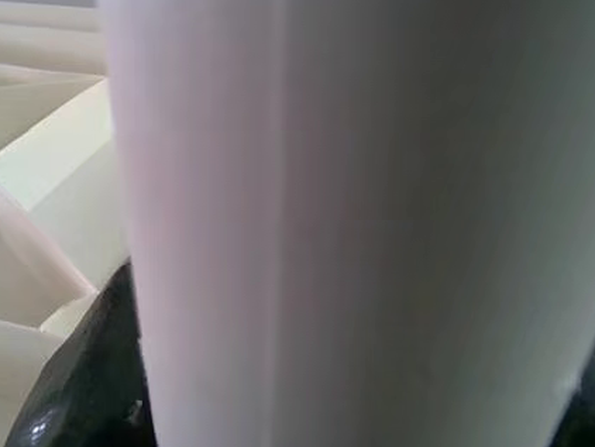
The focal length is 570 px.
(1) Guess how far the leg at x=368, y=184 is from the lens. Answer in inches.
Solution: The camera is 1.8 in from the leg at x=368, y=184.
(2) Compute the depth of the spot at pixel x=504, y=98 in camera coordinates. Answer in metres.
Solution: Approximately 0.043 m.
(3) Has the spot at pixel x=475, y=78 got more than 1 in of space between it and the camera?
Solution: Yes
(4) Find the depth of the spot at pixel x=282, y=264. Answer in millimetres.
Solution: Estimated at 51 mm.
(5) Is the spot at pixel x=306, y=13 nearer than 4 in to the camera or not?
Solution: Yes
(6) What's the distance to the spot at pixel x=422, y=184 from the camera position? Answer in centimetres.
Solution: Its depth is about 4.5 cm.
